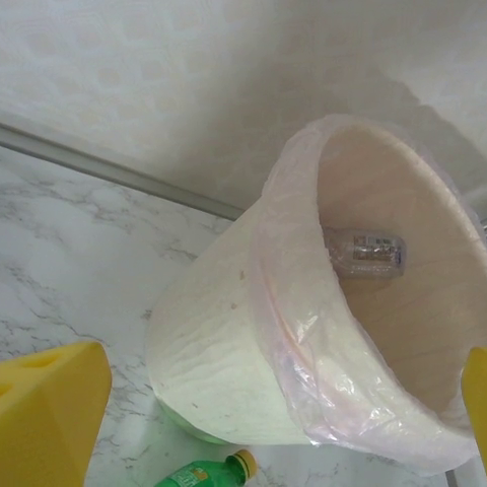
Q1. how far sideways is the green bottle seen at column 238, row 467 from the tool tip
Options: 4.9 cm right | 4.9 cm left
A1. 4.9 cm left

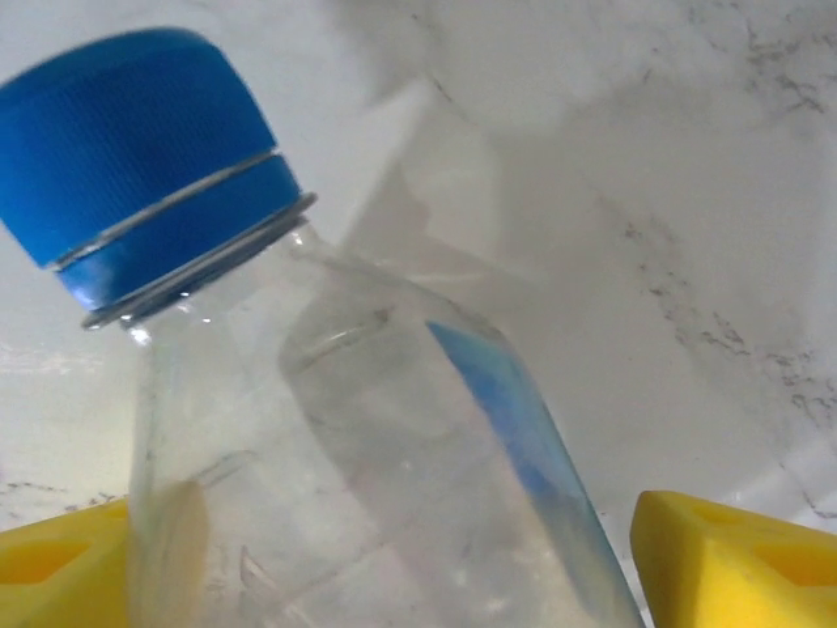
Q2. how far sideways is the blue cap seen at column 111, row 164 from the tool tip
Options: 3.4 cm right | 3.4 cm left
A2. 3.4 cm left

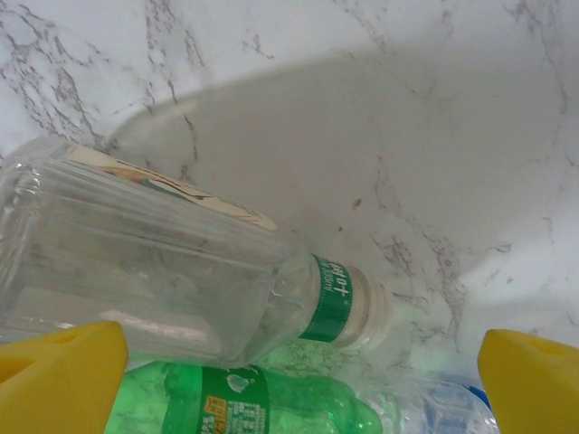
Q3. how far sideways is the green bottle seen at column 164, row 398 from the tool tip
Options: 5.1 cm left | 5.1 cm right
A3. 5.1 cm left

